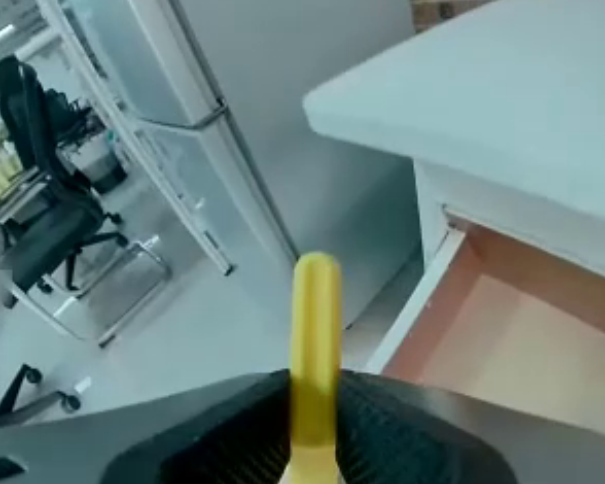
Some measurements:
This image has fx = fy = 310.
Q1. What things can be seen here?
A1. A yellow object in a gripper, an open drawer, a white tabletop, a tall fridge-like cabinet, black chairs and a pale floor.

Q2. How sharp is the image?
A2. Somewhat soft and blurry

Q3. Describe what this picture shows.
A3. A gripper holds a long yellow object in front of an open, empty-looking drawer under a white top, with a fridge-like cabinet and office chairs in the background.

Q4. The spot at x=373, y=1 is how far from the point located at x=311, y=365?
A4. ~62.8 cm.

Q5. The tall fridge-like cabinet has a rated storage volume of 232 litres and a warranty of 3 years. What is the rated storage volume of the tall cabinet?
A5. 232 litres

